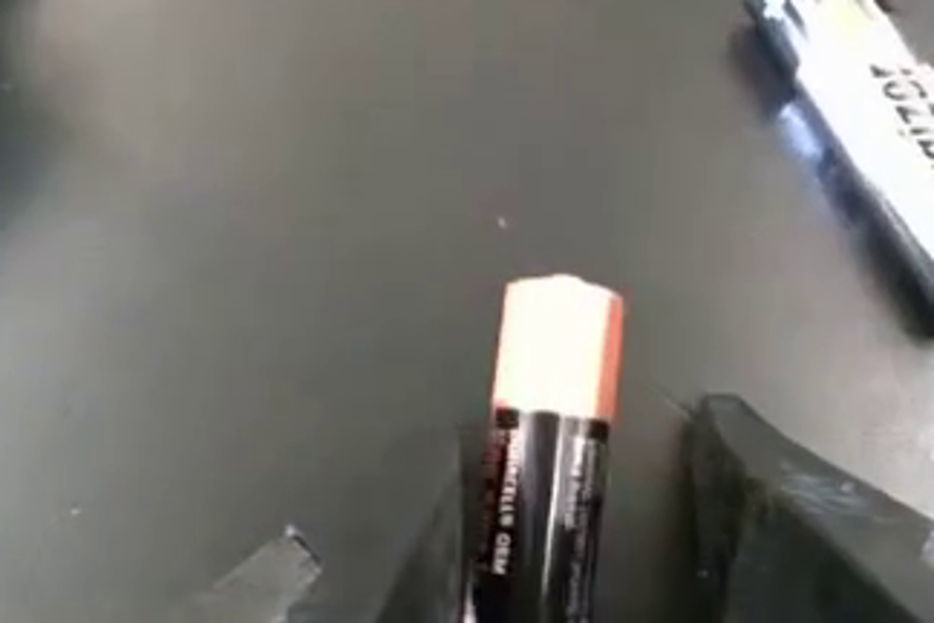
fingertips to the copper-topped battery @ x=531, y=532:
0.7 in
